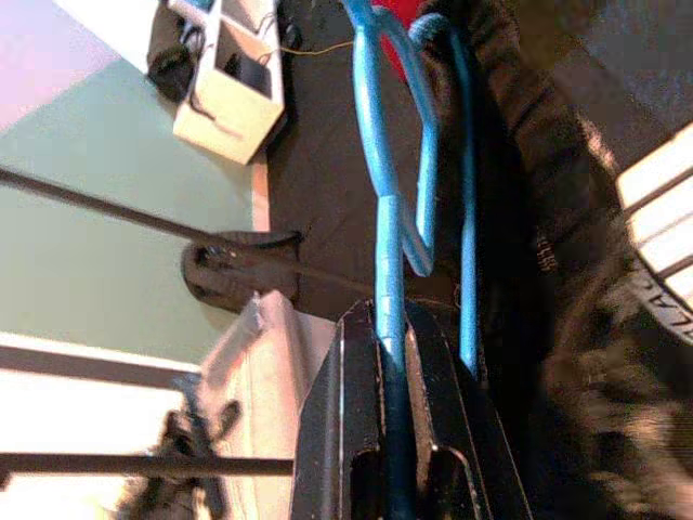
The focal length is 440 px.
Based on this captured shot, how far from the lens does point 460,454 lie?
64mm

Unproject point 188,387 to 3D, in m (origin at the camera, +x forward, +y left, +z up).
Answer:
(1.024, 0.359, -0.311)

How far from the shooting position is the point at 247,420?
34.87 inches

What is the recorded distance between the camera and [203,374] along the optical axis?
3.500 feet

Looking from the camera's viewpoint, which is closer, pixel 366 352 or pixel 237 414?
pixel 366 352

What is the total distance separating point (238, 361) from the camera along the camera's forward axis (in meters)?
0.971

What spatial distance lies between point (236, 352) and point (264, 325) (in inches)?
3.90

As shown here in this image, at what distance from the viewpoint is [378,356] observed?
8.0cm

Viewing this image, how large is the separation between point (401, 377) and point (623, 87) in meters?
0.930

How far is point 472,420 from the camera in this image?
0.070 metres

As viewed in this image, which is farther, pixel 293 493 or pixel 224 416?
pixel 224 416

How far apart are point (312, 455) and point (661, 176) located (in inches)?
33.67

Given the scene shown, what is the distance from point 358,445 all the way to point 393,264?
0.126ft

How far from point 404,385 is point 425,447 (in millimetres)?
13

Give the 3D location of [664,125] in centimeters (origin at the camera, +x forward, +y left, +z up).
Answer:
(72.9, -54.0, 21.6)

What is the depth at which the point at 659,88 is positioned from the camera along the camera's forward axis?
2.441ft

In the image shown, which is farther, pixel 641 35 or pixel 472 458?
pixel 641 35

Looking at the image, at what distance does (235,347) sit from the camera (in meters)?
0.990

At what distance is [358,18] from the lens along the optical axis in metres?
0.091

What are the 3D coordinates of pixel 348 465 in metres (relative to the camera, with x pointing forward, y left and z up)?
(0.061, -0.001, -0.030)
